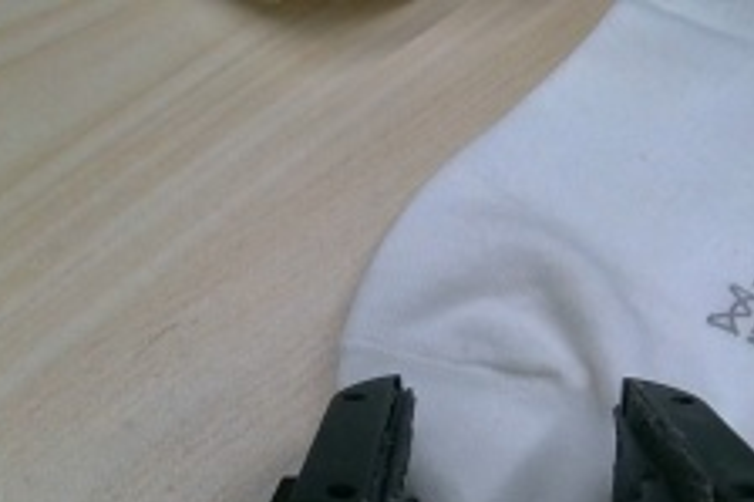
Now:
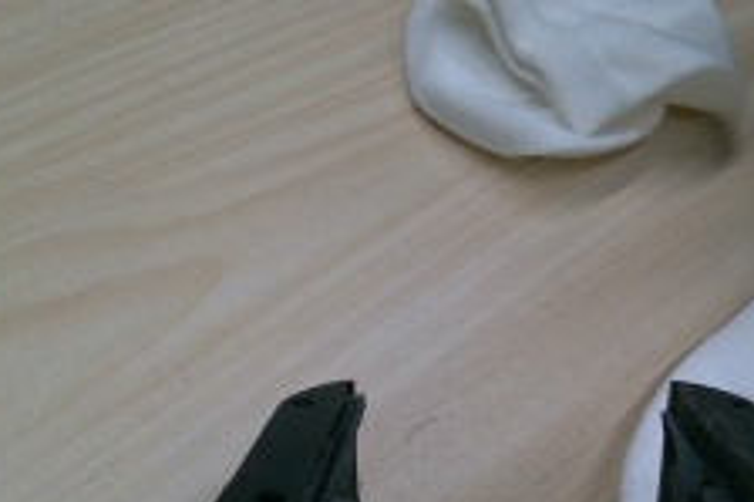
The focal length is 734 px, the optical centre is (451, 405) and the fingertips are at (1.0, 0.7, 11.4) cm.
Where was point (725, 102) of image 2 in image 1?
out of view
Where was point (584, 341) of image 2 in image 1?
[369, 213]
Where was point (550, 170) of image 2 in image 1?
[339, 15]
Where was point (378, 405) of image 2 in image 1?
[106, 317]
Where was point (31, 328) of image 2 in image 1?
out of view
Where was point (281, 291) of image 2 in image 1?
out of view
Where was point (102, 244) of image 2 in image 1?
out of view
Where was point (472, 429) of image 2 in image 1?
[222, 334]
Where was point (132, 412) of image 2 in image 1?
out of view
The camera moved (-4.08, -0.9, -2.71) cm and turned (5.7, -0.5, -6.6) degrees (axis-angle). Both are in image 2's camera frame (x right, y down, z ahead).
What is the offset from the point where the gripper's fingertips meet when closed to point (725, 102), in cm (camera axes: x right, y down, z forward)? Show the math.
In image 1: out of view, so can't triangulate
Estimated depth: about 20.1 cm
Right of the camera = (x - centre x) * depth / focal length = (725 - 451) * 20.1 / 734 = 7.5 cm
Down from the camera = (y - centre y) * depth / focal length = (102 - 405) * 20.1 / 734 = -8.3 cm
Offset = (right, down, depth) - fingertips = (7.5, -8.3, 20.1) - (1.0, 0.7, 11.4) = (6.5, -9.0, 8.7) cm
Would closing now pinch that exact spot? no
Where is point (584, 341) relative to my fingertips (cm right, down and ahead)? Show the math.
In image 1: (369, 213)
Lens distortion: small
Without the rotation = (369, 213) rotated by (-5.7, 0.5, 6.6) degrees = (395, 282)
Disparity in x = 395 - 584 = -189 px
Pixels from centre = 395 - 451 = -56 px
Depth = (focal length * move right - pixels from centre * move ahead) / disparity = (734 * (-4.08) - (-56) * (-2.71)) / (-189) = (-2994.72 - 151.76) / (-189) = -3146.48 / (-189) = 16.6 cm
Right of the camera = (x - centre x) * depth / focal length = (584 - 451) * 16.6 / 734 = 3.0 cm
Down from the camera = (y - centre y) * depth / focal length = (341 - 405) * 16.6 / 734 = -1.4 cm
Offset = (right, down, depth) - fingertips = (3.0, -1.4, 16.6) - (1.0, 0.7, 11.4) = (2.0, -2.1, 5.2) cm
Would closing now pinch that exact spot? no
